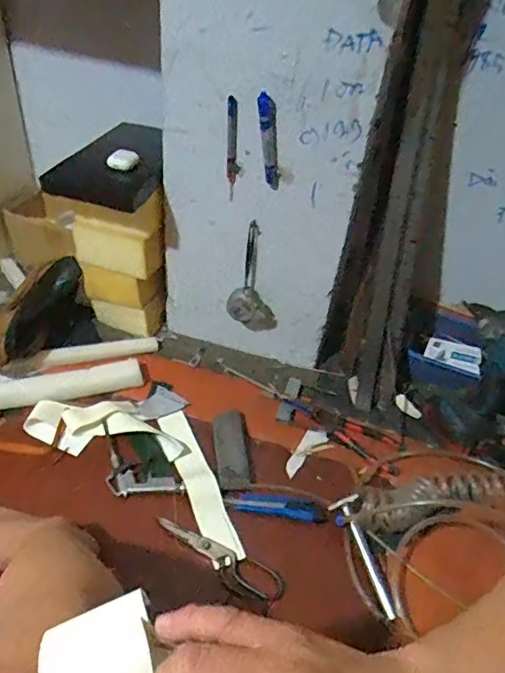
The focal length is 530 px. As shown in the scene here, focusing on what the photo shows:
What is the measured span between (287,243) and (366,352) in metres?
0.286

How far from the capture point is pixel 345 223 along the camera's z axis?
90.7 cm

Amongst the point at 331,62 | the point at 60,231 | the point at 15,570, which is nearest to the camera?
the point at 15,570

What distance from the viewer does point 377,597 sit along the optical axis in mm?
739

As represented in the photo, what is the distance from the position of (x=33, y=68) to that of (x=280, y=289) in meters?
0.695

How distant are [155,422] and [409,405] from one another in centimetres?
48.2

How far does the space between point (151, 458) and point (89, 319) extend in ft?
1.273

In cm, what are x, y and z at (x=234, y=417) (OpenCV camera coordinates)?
(-3.2, 14.2, 93.7)

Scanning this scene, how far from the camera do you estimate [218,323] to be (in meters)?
1.077

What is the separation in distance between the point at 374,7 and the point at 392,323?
54.1 centimetres

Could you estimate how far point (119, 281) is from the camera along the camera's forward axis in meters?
1.018

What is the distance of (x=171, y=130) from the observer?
0.852 m

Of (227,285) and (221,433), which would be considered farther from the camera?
(227,285)

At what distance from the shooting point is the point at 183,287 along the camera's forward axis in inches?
41.43

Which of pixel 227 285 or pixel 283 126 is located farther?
pixel 227 285

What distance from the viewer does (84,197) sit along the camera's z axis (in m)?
0.913

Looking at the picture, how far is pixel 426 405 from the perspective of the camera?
3.355ft

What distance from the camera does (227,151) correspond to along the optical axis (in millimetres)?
843

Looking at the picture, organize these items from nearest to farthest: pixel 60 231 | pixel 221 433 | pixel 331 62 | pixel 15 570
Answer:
pixel 15 570 → pixel 331 62 → pixel 221 433 → pixel 60 231

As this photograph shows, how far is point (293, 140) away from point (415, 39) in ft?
0.714

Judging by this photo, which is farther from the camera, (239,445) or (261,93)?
(239,445)

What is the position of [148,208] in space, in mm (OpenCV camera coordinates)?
(-181, -223, 927)

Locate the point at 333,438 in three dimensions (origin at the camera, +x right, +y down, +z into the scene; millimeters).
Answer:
(144, 183, 953)
